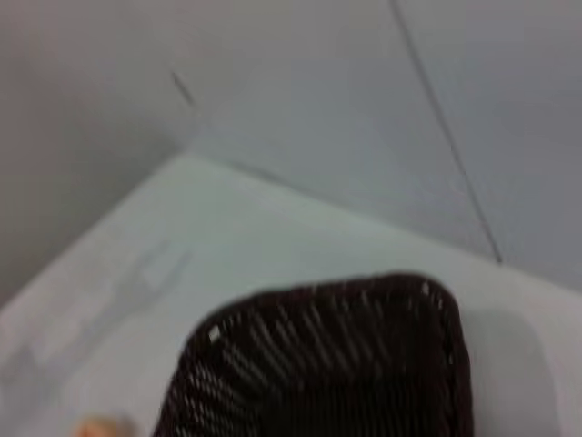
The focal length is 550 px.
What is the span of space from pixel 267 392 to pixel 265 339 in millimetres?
67

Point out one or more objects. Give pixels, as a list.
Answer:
- pastry (98, 424)

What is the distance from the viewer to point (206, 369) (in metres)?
0.574

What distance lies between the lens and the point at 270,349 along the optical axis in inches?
23.36

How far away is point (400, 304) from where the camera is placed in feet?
1.723

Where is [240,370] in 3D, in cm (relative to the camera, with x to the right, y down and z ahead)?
(-6.1, 16.3, 59.8)

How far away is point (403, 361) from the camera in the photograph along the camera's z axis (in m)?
0.554

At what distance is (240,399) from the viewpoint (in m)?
0.599

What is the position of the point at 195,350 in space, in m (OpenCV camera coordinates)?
(-0.104, 0.135, 0.569)

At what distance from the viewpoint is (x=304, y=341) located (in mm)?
581

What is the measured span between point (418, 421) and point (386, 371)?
6.2 cm

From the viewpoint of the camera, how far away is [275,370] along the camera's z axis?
603mm

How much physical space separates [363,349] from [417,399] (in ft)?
0.232

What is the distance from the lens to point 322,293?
1.790ft
